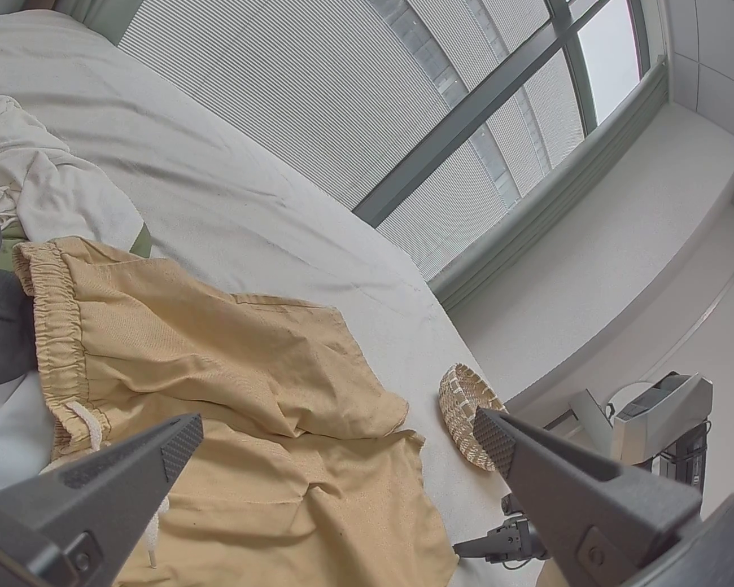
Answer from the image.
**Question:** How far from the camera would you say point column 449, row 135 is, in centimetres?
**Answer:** 130.3 cm or so.

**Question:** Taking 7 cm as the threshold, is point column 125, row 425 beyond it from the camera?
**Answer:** Yes

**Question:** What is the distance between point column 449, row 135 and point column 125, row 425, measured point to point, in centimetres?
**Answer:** That's roughly 155.2 cm.

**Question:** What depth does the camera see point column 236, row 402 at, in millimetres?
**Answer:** I'd say 213 mm.

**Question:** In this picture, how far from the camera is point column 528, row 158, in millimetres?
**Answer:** The depth is 1559 mm.

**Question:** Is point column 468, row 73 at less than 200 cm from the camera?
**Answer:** Yes

